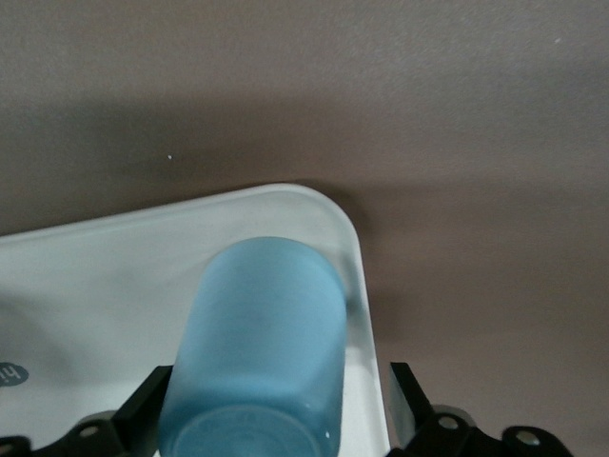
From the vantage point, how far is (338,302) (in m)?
0.16

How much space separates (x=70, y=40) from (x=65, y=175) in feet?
0.18

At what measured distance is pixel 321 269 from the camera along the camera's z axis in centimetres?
16.6

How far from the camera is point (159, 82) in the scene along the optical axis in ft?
0.49

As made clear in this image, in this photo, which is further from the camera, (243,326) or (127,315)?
(127,315)

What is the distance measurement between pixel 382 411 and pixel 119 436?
152 mm

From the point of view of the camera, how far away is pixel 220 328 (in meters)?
0.12

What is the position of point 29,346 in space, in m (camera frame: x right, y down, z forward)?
(-0.148, 0.060, 0.195)

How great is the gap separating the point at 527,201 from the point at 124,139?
18.5 centimetres

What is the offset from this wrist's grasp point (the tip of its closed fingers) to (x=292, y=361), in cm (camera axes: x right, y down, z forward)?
(0.6, -2.2, -4.8)

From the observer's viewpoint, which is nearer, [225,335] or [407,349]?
[225,335]

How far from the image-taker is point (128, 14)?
142 mm

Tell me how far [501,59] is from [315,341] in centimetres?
13.5

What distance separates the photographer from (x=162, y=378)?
138 mm

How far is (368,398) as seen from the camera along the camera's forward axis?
0.21m

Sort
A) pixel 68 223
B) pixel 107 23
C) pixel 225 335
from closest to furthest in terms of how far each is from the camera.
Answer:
pixel 225 335 → pixel 107 23 → pixel 68 223

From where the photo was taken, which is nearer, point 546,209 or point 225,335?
point 225,335

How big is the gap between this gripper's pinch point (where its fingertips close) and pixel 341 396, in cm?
4.1

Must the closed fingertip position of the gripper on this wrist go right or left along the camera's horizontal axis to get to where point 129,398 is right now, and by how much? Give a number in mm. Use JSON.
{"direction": "left", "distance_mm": 50}

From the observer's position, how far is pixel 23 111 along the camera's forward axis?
0.504 feet

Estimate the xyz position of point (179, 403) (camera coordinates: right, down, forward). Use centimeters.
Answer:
(-3.8, 5.0, 10.8)

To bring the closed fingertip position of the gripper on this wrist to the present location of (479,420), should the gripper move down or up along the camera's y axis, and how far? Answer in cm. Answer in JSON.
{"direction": "down", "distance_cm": 5.2}

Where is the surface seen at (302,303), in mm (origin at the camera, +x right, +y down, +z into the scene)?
(-2, 27, 140)

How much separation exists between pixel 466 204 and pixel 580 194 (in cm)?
5.4

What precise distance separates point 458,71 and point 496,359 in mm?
154

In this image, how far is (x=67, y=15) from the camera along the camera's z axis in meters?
0.14

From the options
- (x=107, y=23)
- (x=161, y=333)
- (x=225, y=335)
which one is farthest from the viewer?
(x=161, y=333)
